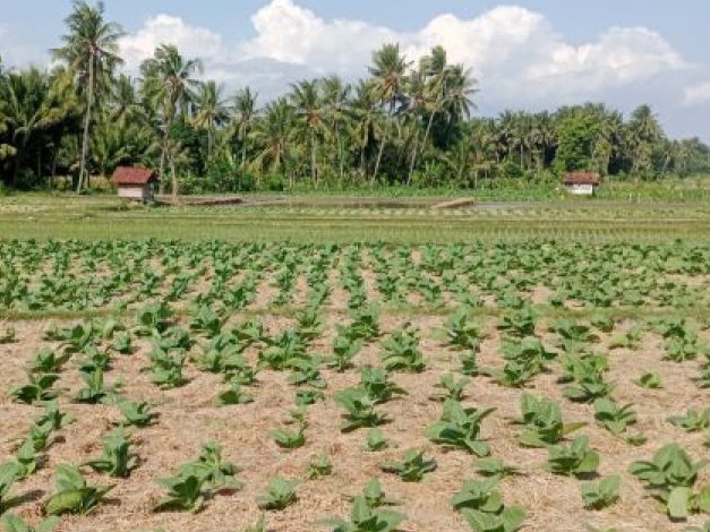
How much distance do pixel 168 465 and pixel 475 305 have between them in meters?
8.69

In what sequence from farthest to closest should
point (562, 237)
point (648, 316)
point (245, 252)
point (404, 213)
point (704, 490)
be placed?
point (404, 213) → point (562, 237) → point (245, 252) → point (648, 316) → point (704, 490)

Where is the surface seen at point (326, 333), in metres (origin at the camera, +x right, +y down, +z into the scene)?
(-0.39, 0.92, 11.87)

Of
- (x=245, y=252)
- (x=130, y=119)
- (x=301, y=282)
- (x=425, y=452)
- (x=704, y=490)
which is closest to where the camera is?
(x=704, y=490)

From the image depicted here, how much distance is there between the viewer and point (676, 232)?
32862 mm

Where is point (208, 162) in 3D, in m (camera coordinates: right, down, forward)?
(-13.29, -9.39, 79.08)

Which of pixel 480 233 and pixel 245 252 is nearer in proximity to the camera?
pixel 245 252

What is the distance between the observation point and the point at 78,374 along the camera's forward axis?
9015 mm

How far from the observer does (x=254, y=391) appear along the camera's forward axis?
836 centimetres

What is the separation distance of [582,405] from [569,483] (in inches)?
91.2

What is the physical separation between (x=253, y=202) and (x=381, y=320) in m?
47.5

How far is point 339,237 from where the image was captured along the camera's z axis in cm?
2861

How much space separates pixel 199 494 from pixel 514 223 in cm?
3270

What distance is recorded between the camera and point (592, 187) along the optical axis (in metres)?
82.6

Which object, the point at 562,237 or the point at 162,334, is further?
the point at 562,237

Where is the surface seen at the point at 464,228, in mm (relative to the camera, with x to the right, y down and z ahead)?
(4110, -1415, 34244)

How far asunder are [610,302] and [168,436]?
9.92m

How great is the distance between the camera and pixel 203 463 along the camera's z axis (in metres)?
5.88

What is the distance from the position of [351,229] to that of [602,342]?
21575 millimetres

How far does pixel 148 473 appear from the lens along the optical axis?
608cm

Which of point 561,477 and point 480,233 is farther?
point 480,233

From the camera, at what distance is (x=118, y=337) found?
10140 mm

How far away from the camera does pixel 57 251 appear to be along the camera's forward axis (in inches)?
823
